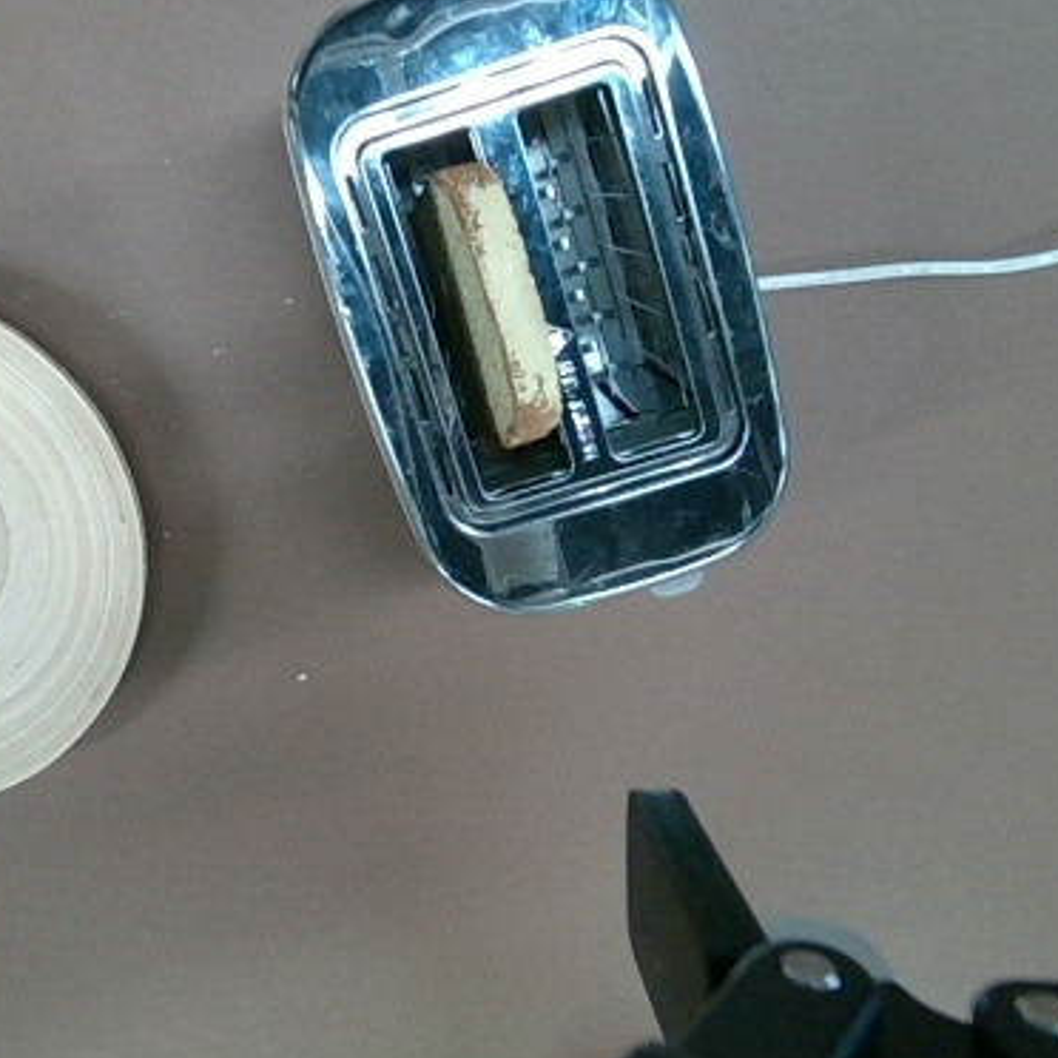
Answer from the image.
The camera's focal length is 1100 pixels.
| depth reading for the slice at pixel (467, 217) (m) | 0.380 |
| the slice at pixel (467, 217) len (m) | 0.103 |
